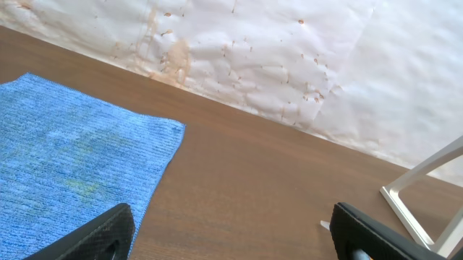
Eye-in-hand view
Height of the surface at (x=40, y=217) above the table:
0 cm
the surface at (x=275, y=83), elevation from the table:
9 cm
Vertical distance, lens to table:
25 cm
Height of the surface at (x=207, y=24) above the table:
17 cm
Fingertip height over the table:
17 cm
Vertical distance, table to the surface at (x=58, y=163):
0 cm
